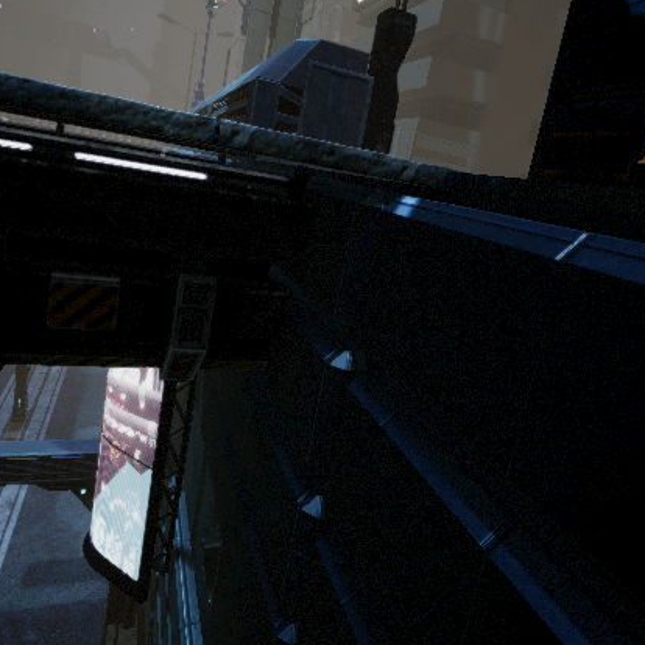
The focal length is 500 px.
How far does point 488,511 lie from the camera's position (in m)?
1.75

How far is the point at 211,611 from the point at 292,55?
26.1 feet

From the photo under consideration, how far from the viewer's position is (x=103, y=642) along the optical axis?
13254mm

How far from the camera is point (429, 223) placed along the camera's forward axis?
79.9 inches

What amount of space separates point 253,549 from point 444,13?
84.9 ft

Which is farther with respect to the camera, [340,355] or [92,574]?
[92,574]

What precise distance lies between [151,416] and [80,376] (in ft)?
57.6

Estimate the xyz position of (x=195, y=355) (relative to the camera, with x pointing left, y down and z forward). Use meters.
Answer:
(0.87, 0.21, 3.49)

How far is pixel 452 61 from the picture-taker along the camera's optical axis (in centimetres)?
2408

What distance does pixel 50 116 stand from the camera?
19.9ft

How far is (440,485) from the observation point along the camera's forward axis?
193 cm

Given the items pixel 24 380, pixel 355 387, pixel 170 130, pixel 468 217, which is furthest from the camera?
pixel 24 380

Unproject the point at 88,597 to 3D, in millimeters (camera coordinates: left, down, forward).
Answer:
(6199, 7148, 14317)

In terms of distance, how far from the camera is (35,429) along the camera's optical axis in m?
20.9

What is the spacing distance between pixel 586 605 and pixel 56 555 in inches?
680

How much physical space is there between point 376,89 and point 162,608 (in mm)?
9738

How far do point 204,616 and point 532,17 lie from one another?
2901 cm

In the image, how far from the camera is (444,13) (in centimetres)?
2262

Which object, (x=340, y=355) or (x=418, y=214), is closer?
(x=418, y=214)

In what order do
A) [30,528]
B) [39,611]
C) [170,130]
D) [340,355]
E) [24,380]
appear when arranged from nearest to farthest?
[170,130] < [340,355] < [39,611] < [30,528] < [24,380]

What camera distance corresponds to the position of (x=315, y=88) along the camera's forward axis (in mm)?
7837

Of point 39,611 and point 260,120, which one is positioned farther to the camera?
point 39,611

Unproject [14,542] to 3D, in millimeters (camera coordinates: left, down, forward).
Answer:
(8931, 6265, 15543)
